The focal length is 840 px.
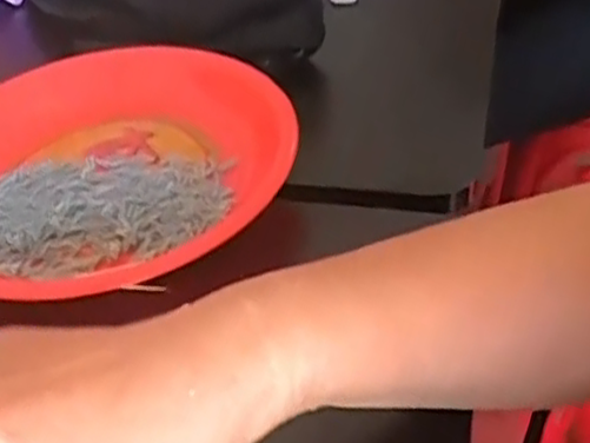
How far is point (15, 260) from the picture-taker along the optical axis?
0.45m

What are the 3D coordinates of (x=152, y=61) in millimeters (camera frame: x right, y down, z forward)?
(-93, -104, 545)

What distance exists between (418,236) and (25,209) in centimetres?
25.1

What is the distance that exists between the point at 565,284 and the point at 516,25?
2.979ft

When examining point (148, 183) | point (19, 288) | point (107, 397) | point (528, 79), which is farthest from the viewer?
point (528, 79)

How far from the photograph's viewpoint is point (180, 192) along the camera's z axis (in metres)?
0.48

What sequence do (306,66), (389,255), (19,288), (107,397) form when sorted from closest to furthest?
(107,397)
(389,255)
(19,288)
(306,66)

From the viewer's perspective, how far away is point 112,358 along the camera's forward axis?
0.24 metres

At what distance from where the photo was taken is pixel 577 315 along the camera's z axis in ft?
1.06

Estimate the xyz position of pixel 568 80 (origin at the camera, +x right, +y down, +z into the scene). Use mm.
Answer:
(390, -201, 1226)

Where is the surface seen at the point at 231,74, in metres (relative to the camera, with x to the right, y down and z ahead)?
(-0.040, -0.093, 0.532)

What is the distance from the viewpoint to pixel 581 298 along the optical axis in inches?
12.74

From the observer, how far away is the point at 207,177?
48.6cm

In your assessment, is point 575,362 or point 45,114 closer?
point 575,362

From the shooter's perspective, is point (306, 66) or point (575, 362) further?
point (306, 66)

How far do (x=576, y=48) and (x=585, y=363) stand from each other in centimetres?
92.8

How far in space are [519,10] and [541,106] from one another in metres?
0.19

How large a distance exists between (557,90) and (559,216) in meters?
0.97

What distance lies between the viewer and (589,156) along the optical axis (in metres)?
1.26

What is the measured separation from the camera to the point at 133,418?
23.4 centimetres

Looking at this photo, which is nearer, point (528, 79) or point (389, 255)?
point (389, 255)

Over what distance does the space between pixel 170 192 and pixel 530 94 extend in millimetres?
912

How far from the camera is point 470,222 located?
32.9 cm
